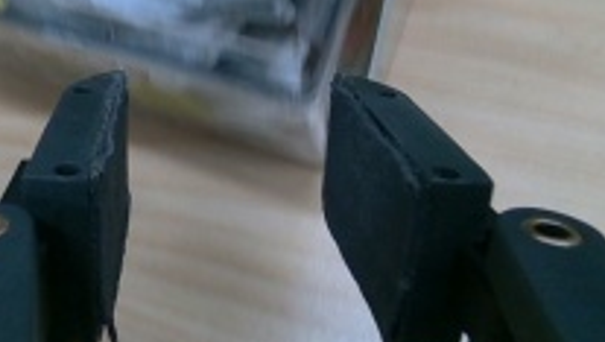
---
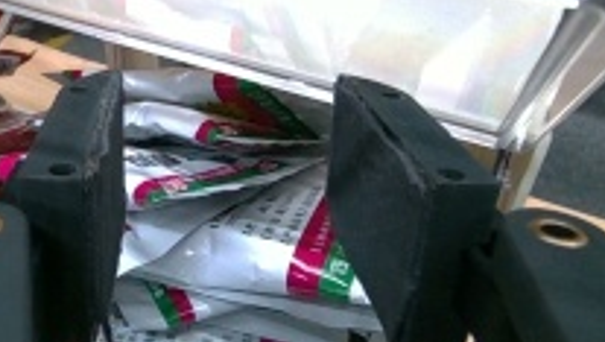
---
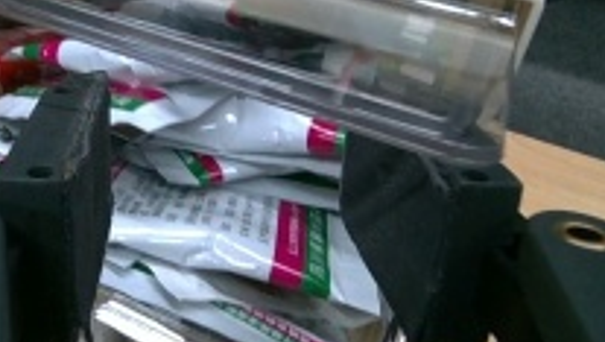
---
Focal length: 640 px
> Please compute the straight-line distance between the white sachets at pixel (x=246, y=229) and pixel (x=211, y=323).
About 2.5 centimeters, straight-line.
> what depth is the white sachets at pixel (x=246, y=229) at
About 15.3 centimeters.
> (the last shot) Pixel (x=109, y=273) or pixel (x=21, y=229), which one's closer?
Pixel (x=21, y=229), by the look of it.
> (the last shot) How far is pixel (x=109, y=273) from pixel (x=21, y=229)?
About 7.4 centimeters apart.
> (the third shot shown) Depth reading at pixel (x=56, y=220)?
Approximately 6.9 centimeters.
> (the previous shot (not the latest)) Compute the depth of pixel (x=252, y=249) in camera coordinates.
Close to 14.5 centimeters.
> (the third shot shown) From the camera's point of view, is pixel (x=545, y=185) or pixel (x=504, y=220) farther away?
It's pixel (x=545, y=185).
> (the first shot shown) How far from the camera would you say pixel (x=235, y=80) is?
I'd say 15.3 centimeters.
